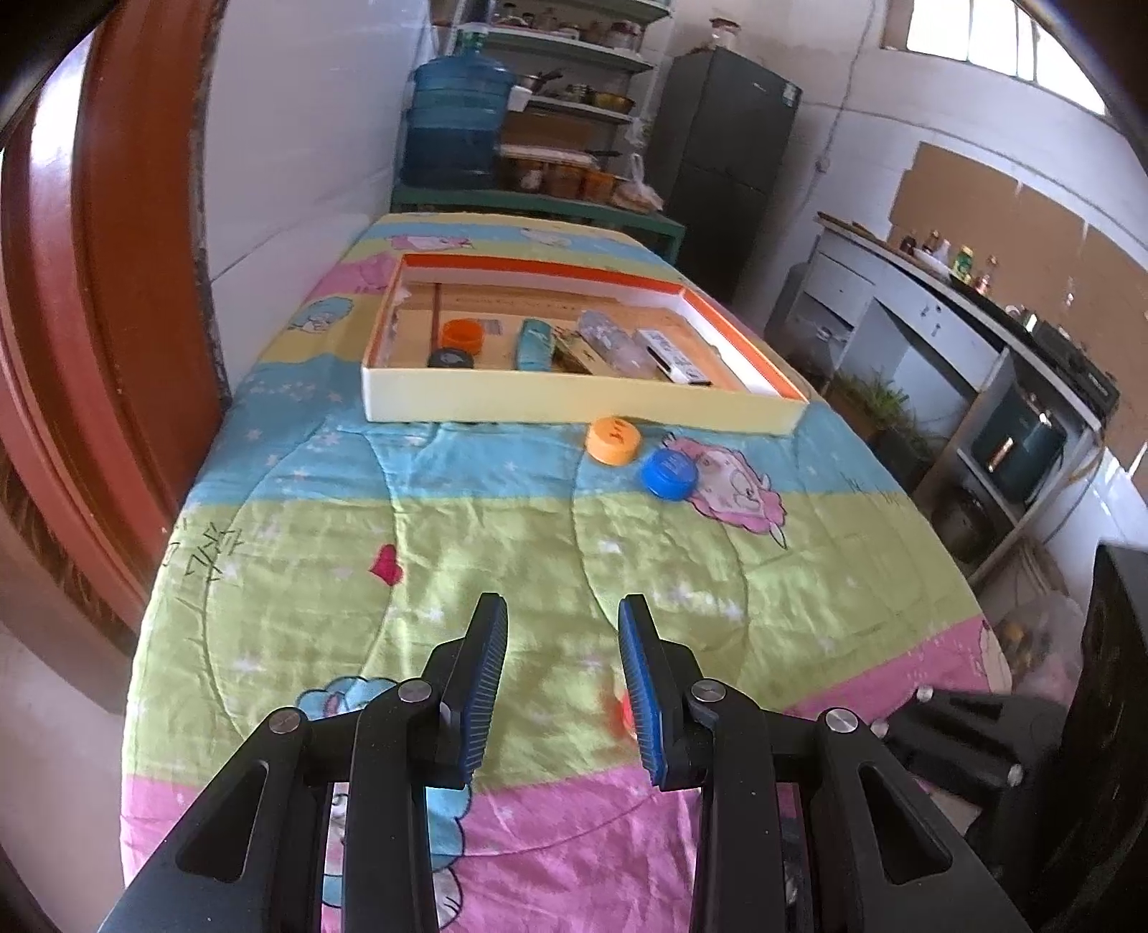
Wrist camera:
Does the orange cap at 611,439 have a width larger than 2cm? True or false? true
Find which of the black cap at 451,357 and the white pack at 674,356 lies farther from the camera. The white pack.
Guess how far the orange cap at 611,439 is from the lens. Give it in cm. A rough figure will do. 24cm, roughly.
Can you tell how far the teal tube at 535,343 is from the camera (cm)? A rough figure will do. Depth: 29cm.
